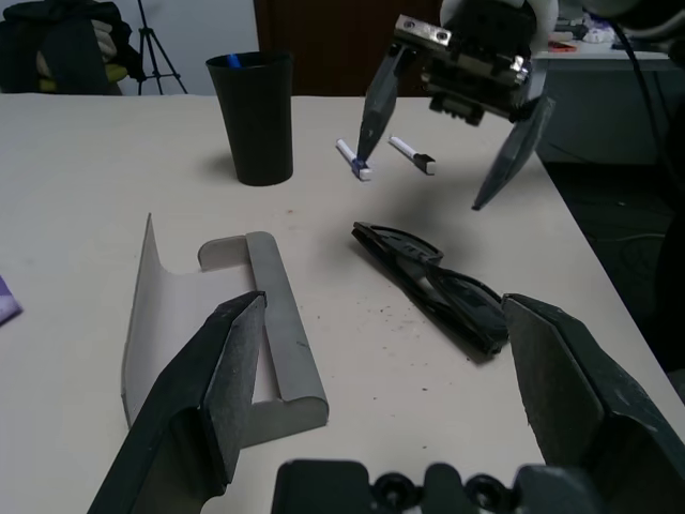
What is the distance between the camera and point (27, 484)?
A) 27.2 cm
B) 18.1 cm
B
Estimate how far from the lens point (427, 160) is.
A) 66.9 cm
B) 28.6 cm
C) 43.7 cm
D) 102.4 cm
C
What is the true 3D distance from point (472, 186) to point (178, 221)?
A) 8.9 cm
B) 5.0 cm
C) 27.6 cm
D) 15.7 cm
C
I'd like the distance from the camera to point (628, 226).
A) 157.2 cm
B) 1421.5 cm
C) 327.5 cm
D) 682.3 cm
A
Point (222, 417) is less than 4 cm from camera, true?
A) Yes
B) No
B
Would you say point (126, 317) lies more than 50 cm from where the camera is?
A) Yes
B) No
B
